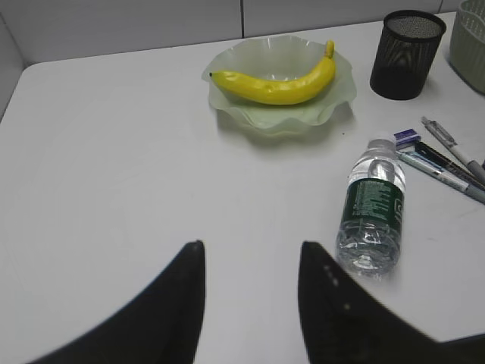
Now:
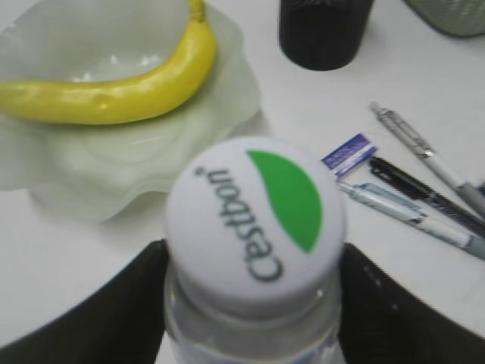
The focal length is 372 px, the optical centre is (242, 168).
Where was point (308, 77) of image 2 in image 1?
[384, 101]
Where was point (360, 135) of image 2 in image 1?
[411, 129]
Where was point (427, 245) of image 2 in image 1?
[443, 188]
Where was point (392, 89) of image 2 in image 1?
[437, 114]
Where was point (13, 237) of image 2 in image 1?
[209, 144]
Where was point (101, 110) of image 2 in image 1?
[267, 93]
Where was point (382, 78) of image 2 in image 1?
[431, 108]
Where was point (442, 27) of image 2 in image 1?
[477, 88]
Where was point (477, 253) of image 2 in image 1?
[471, 194]
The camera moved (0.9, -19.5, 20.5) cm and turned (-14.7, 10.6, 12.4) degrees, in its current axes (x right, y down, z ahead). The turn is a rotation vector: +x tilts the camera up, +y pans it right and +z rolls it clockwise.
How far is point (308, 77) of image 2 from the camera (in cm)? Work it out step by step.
Same point in image 1: (384, 101)
Lens distortion: small
With the camera's turn undone = (384, 101) rotated by (14.7, -10.6, -12.4) degrees = (290, -22)
Shift in y = -22 − 77 = -99 px
Pixels from centre = -22 − 168 = -190 px
Depth = (focal length × move down − pixels from centre × move ahead) / shift = (372 × (-19.5) − (-190) × 20.5) / (-99) = (-7254 − (-3895)) / (-99) = -3359 / (-99) = 33.9 cm
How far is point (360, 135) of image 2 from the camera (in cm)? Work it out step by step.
Same point in image 1: (411, 129)
Lens distortion: small
With the camera's turn undone = (411, 129) rotated by (14.7, -10.6, -12.4) degrees = (320, 4)
Shift in y = 4 − 135 = -131 px
Pixels from centre = 4 − 168 = -164 px
Depth = (focal length × move down − pixels from centre × move ahead) / shift = (372 × (-19.5) − (-164) × 20.5) / (-131) = (-7254 − (-3362)) / (-131) = -3892 / (-131) = 29.7 cm
